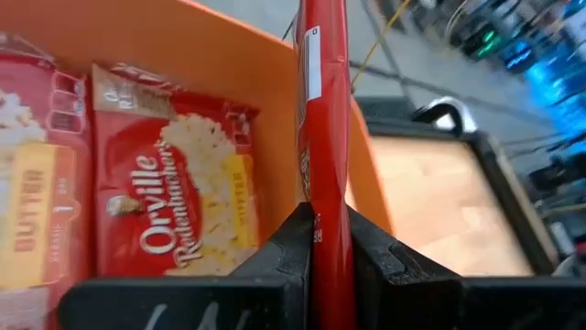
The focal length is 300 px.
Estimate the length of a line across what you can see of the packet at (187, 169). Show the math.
True size ≈ 8.8 cm
Opposite edges: (97, 171), (251, 168)
Apparent size = √((251 − 97)² + (171 − 168)²) = 154 px
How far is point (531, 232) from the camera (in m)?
0.564
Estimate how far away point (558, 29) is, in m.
4.476
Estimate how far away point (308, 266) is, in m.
0.066
